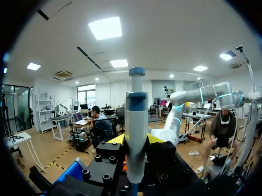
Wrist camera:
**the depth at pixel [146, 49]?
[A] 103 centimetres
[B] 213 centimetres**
[B]

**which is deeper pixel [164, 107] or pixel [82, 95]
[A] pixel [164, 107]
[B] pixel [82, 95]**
[B]

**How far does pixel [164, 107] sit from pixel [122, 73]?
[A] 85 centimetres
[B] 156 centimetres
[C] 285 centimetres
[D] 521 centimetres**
[C]

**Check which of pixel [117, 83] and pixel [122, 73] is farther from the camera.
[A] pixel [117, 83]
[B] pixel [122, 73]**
[A]

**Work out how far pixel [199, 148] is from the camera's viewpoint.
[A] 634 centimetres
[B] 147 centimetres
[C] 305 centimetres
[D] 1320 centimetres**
[B]

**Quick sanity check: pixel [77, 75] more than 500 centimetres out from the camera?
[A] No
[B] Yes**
[A]

